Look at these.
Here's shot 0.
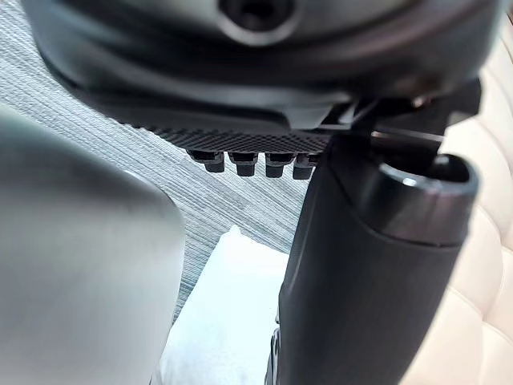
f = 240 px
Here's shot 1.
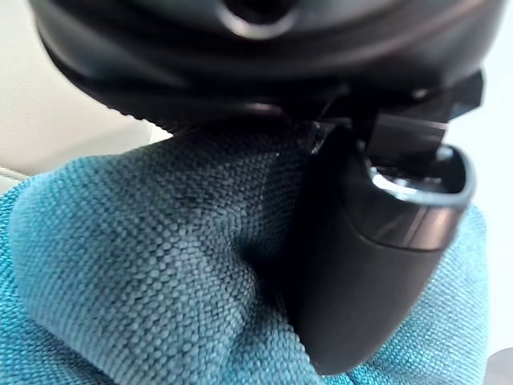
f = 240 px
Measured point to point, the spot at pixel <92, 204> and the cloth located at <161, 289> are 2.5 cm apart.
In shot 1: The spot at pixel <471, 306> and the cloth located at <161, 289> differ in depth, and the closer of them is the cloth located at <161, 289>.
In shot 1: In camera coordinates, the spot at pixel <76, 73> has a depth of 5.1 cm.
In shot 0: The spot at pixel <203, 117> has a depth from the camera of 5.6 cm.
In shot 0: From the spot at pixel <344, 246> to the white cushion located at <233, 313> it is 41.2 cm.
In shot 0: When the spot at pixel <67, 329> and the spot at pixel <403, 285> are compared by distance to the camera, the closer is the spot at pixel <403, 285>.
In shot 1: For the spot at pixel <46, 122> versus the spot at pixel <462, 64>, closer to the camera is the spot at pixel <462, 64>.
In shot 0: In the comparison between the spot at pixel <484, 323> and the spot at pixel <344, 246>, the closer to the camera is the spot at pixel <344, 246>.
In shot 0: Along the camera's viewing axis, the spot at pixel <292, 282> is 7.1 cm out.
